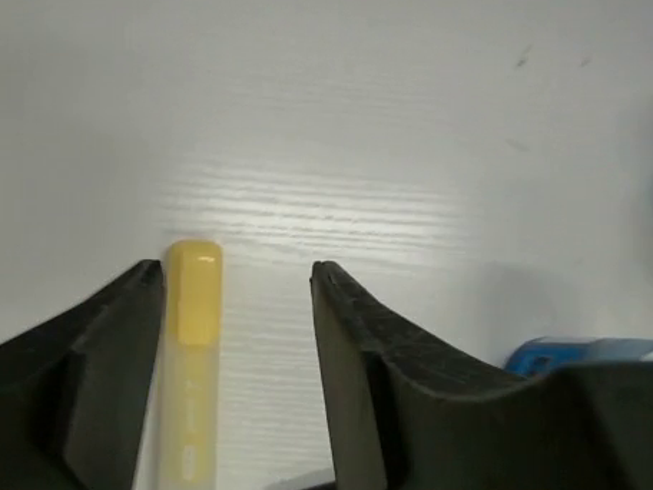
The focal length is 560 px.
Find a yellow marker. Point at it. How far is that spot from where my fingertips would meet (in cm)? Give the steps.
Where the fingertips would meet: pixel (233, 271), depth ≈ 14.9 cm
Yellow marker: pixel (192, 260), depth ≈ 24.0 cm
Ahead = object depth - fingertip depth = 24.0 - 14.9 = 9.1 cm
Right of the fingertips ≈ -2.1 cm
Down from the fingertips ≈ 0.5 cm
Straight-line distance = √(ahead² + right² + down²) = √(9.1² + (-2.1)² + 0.5²) = 9.4 cm
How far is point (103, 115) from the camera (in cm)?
25.9
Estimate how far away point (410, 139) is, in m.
0.291
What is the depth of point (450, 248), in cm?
28.3
